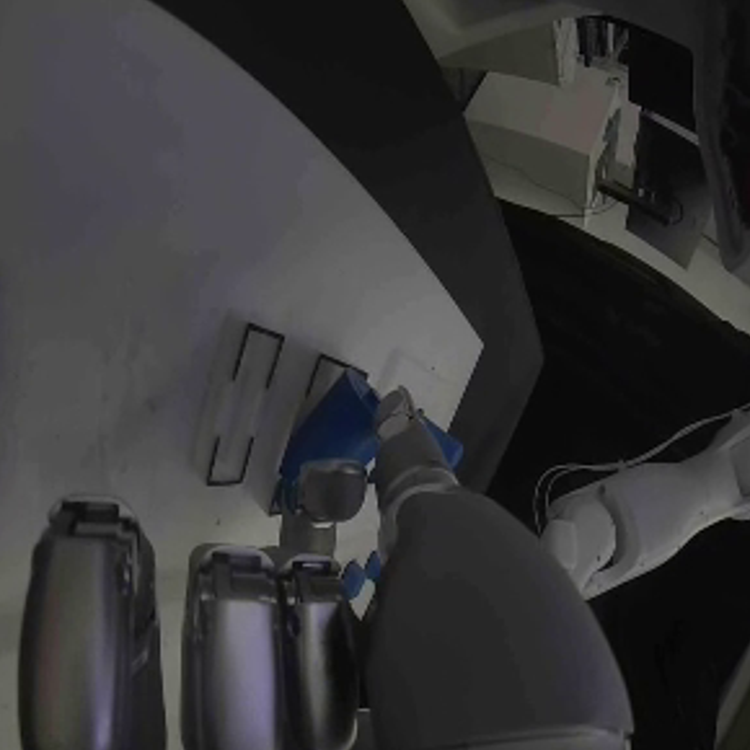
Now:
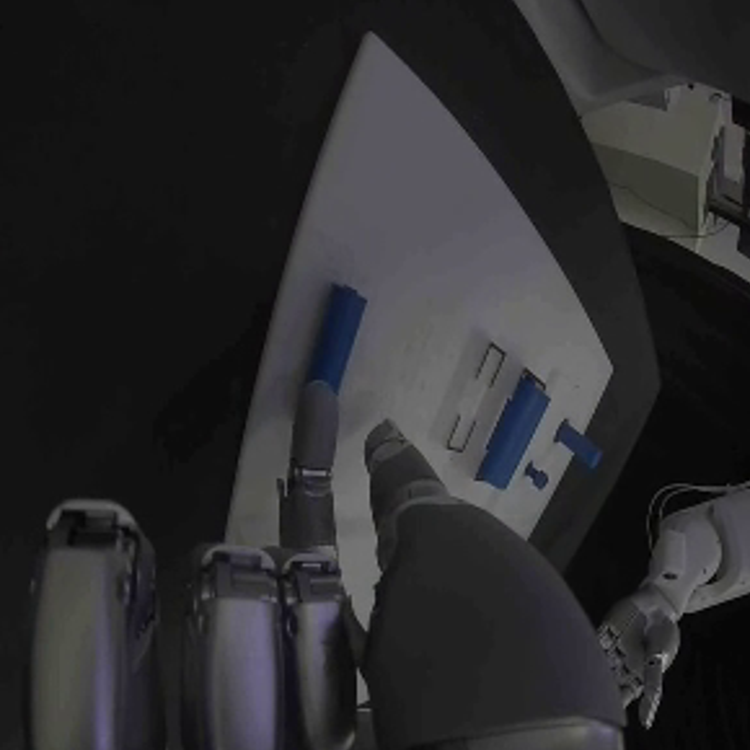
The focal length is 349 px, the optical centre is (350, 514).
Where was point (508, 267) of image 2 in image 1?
[293, 214]
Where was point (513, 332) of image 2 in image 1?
[314, 306]
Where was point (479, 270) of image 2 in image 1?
[236, 220]
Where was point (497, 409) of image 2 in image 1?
[291, 417]
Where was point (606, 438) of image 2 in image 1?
[477, 425]
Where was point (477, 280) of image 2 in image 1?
[232, 236]
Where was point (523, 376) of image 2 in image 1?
[324, 364]
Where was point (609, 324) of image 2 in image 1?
[474, 295]
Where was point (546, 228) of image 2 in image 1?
[364, 162]
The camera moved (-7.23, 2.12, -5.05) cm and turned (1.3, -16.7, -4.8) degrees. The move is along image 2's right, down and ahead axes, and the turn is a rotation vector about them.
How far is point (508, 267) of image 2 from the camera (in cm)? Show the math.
In image 1: (293, 214)
Lens distortion: too large to triangulate
Depth ≈ 17.5 cm
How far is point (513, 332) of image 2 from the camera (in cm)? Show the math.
In image 1: (314, 306)
Lens distortion: too large to triangulate
Depth ≈ 20.4 cm
